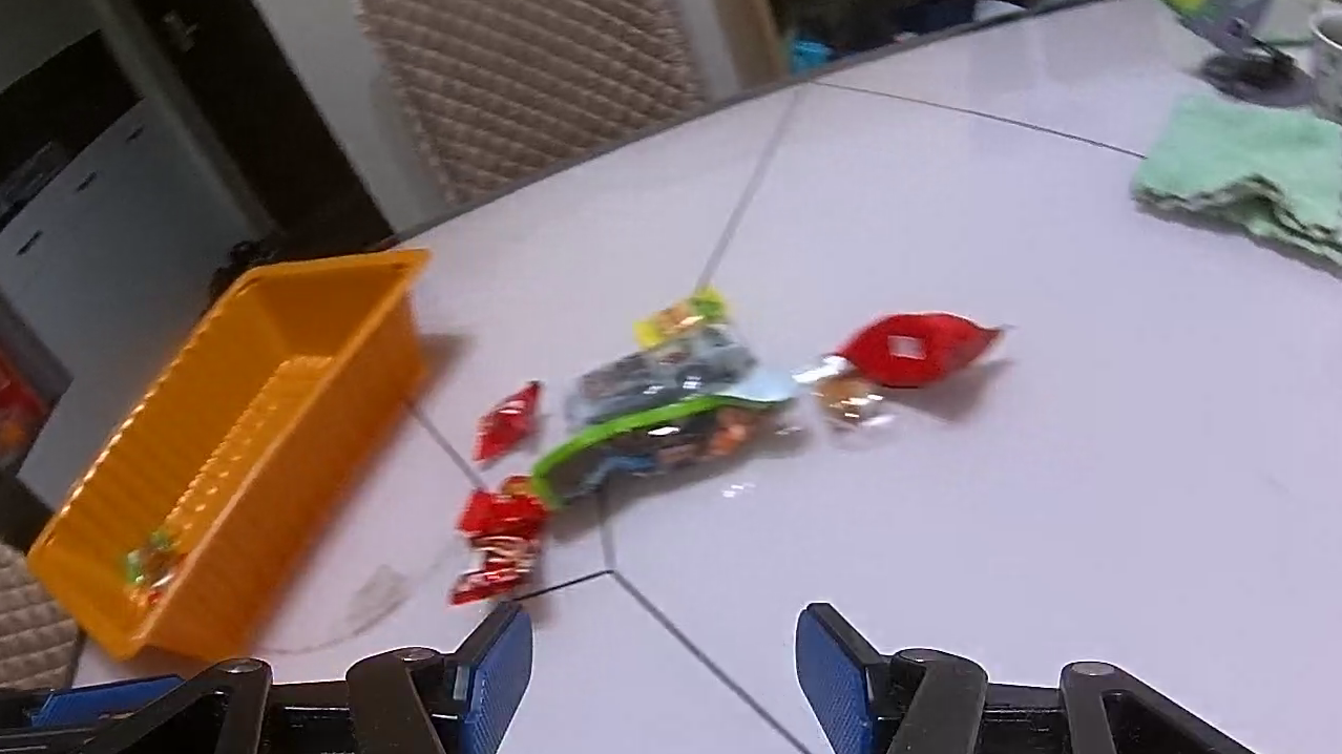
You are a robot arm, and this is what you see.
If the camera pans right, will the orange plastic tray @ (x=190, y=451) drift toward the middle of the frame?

no

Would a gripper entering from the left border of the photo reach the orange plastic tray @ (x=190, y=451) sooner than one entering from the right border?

yes

